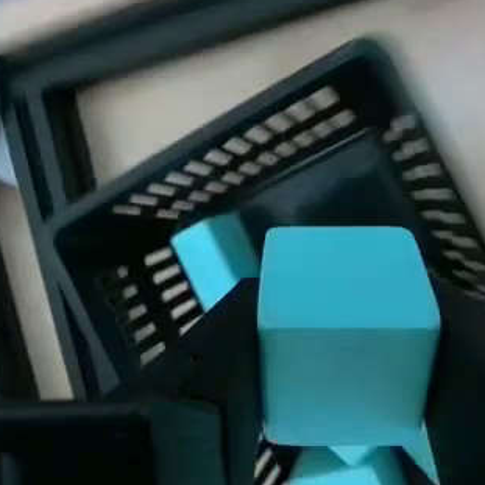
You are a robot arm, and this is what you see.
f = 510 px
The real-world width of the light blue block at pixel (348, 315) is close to 1.1 in.
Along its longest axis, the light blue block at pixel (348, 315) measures 1.6 in.
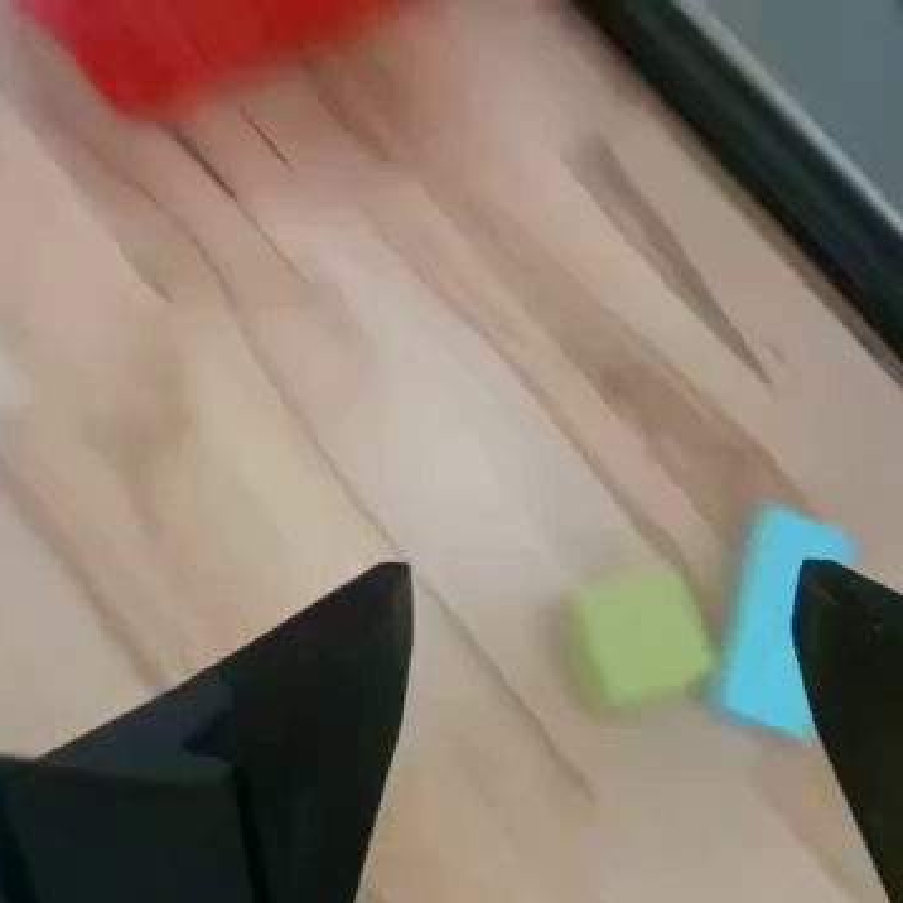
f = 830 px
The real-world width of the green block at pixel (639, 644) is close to 1.4 in.
